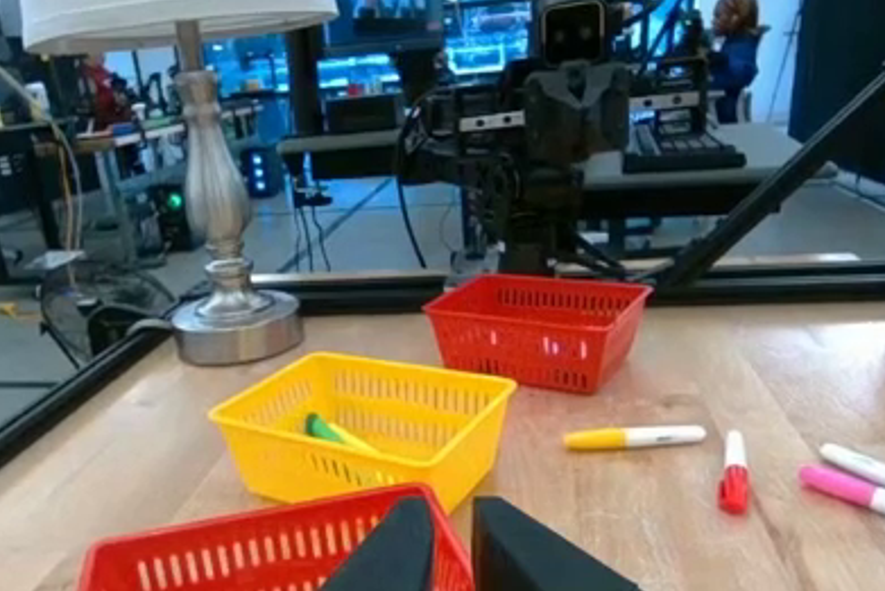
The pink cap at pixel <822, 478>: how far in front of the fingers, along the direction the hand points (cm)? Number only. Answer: 26.3
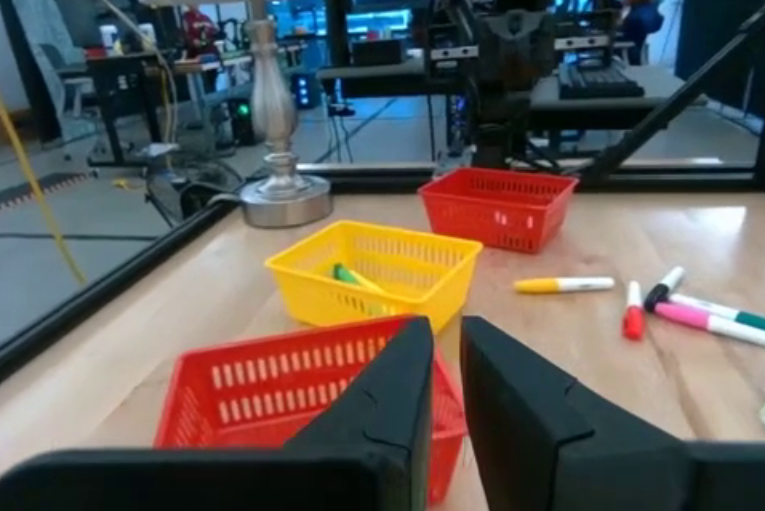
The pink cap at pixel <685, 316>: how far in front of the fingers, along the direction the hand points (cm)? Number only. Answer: 27.0
